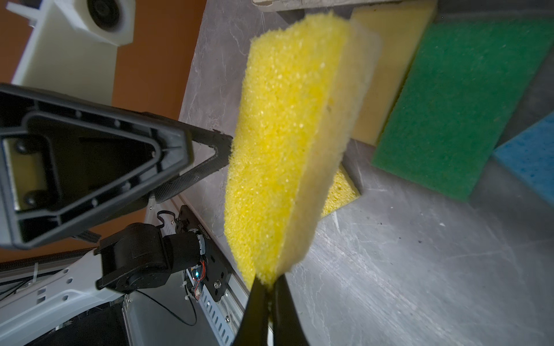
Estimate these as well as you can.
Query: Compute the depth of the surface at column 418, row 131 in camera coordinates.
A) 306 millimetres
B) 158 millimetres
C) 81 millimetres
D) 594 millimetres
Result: B
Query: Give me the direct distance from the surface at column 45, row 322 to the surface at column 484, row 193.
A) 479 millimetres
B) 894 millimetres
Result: A
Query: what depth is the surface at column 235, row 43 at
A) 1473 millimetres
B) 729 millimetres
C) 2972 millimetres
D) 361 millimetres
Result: D
